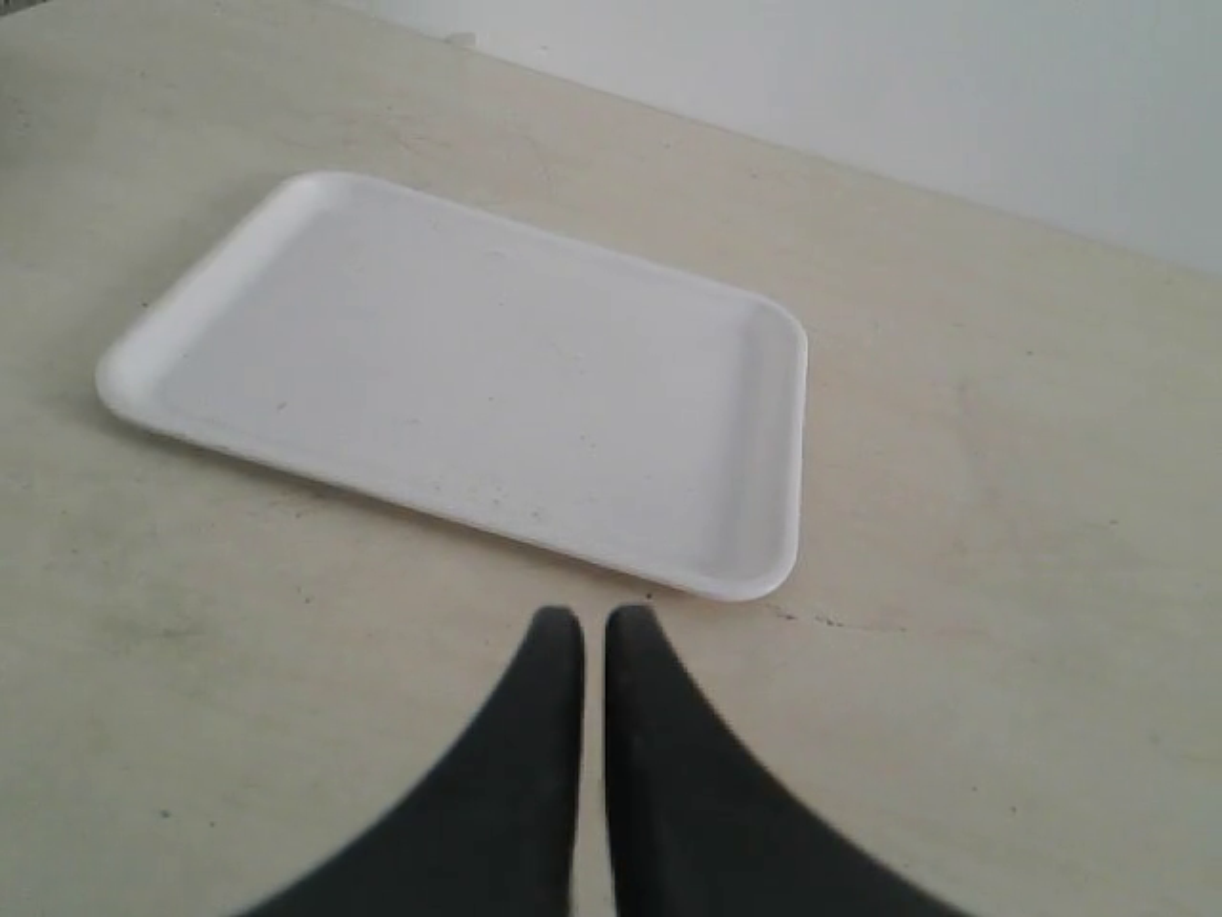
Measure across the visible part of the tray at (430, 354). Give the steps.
Actual size ≈ 26.6 cm
Opposite edges: (182, 280), (801, 465)
Size in the image = sqrt((801 - 182)^2 + (465 - 280)^2) = 646 px
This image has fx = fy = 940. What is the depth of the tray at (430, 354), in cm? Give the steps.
Depth = focal length * actual size / size in the image = 940 * 26.6 / 646 = 38.7 cm
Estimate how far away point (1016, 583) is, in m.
0.369
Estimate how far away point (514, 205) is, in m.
0.506
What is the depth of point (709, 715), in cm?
8.9
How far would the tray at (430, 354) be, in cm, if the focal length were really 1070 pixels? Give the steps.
Depth = focal length * actual size / size in the image = 1070 * 26.6 / 646 = 44.1 cm
